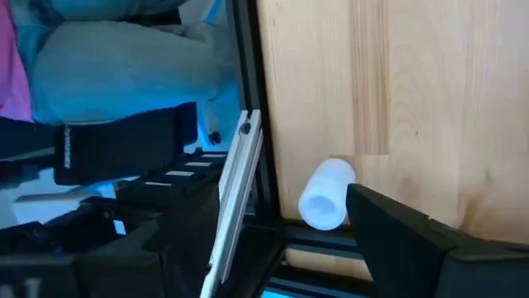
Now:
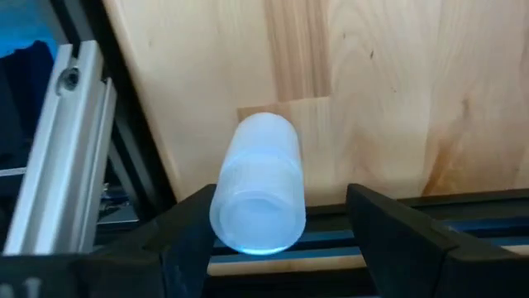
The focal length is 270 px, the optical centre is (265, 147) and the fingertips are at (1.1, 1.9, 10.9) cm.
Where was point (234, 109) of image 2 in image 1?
[327, 155]
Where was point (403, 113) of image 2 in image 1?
[440, 172]
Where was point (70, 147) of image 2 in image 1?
[244, 163]
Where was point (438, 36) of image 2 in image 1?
[462, 125]
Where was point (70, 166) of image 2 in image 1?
[243, 171]
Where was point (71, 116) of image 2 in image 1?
[245, 147]
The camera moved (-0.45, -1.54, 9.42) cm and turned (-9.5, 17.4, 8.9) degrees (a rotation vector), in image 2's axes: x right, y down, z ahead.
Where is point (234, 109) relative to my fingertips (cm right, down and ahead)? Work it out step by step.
Match in image 1: (327, 155)
Lens distortion: small
With the camera's turn undone = (327, 155) rotated by (9.5, -17.4, -8.9) degrees = (241, 107)
Disparity in x = 241 - 234 = 7 px, too small to triangulate
Estimated depth ≈ 13.6 cm
Right of the camera = (x - centre x) × depth / focal length = (234 - 265) × 13.6 / 270 = -1.6 cm
Down from the camera = (y - centre y) × depth / focal length = (109 - 147) × 13.6 / 270 = -1.9 cm
Offset = (right, down, depth) - fingertips = (-1.6, -1.9, 13.6) - (1.1, 1.9, 10.9) = (-2.7, -3.8, 2.7) cm
Between the fingers? no
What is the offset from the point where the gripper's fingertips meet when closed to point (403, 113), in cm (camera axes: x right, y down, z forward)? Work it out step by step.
Match in image 1: (440, 172)
Lens distortion: small
With the camera's turn undone = (440, 172) rotated by (9.5, -17.4, -8.9) degrees = (339, 109)
Disparity in x = 339 - 403 = -64 px
Pixels from centre = 339 - 265 = 74 px
Depth = (focal length × move right - pixels from centre × move ahead) / disparity = (270 × (-0.45) - 74 × 9.42) / (-64) = (-121.5 - 697.08) / (-64) = -818.58 / (-64) = 12.8 cm
Right of the camera = (x - centre x) × depth / focal length = (403 - 265) × 12.8 / 270 = 6.5 cm
Down from the camera = (y - centre y) × depth / focal length = (113 - 147) × 12.8 / 270 = -1.6 cm
Offset = (right, down, depth) - fingertips = (6.5, -1.6, 12.8) - (1.1, 1.9, 10.9) = (5.4, -3.5, 1.9) cm
Between the fingers? no
